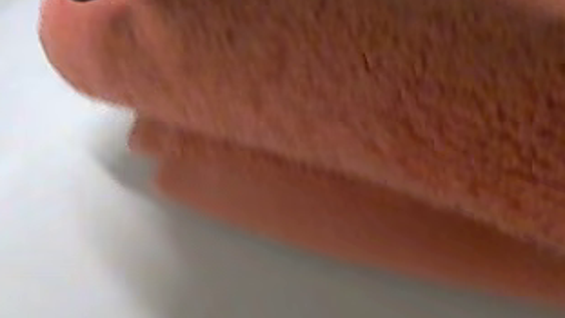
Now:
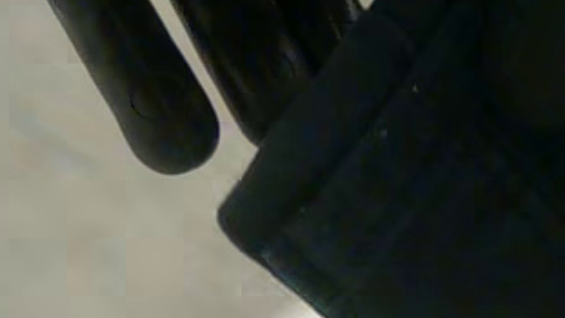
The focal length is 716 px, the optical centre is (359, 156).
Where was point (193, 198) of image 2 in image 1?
out of view
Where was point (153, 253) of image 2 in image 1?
out of view
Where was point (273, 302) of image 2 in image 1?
out of view
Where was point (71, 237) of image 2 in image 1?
out of view
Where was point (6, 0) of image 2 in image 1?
out of view
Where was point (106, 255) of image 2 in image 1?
out of view
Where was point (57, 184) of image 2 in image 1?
out of view
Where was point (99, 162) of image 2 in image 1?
out of view
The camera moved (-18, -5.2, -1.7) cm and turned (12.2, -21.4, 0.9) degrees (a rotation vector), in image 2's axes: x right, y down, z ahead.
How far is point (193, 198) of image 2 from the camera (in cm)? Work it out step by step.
Same point in image 1: out of view, so can't triangulate
Depth by eye ≈ 62.4 cm
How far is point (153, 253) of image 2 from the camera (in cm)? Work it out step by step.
Same point in image 1: out of view, so can't triangulate
Depth by eye ≈ 61.8 cm
